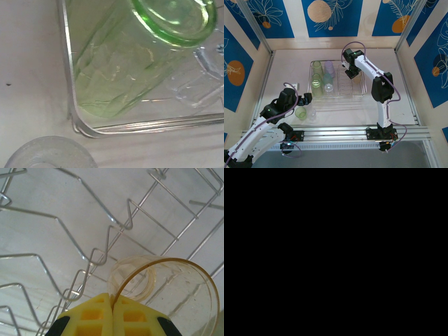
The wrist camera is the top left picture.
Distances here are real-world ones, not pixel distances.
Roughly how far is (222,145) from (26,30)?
11.21 inches

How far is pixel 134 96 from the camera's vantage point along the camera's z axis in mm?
207

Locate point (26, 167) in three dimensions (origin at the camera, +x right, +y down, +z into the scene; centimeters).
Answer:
(-8.3, 8.1, 24.5)

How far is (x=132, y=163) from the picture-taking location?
0.949 ft

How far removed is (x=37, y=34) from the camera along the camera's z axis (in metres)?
0.299

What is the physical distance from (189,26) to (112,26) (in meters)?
0.049

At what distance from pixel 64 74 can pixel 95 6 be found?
9.3cm

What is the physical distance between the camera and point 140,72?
7.38 inches

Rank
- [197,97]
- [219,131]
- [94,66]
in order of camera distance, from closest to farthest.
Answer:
[94,66] → [197,97] → [219,131]

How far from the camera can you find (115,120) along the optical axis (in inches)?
11.70

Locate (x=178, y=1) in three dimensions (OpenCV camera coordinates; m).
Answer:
(0.043, -0.053, 0.166)

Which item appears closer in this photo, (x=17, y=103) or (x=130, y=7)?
(x=130, y=7)

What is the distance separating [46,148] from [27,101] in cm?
9.4

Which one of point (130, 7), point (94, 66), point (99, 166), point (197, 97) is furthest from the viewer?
point (99, 166)

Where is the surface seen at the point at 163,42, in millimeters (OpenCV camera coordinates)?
(30, -25, 153)

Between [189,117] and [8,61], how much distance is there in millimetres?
225

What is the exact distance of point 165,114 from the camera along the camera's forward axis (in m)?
0.323

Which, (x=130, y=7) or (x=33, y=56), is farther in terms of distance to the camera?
(x=33, y=56)

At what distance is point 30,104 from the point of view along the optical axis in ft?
0.886

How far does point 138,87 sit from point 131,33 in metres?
0.051

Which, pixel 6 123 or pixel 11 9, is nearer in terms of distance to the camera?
pixel 6 123

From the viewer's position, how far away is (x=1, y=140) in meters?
0.249

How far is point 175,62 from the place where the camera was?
0.175 meters
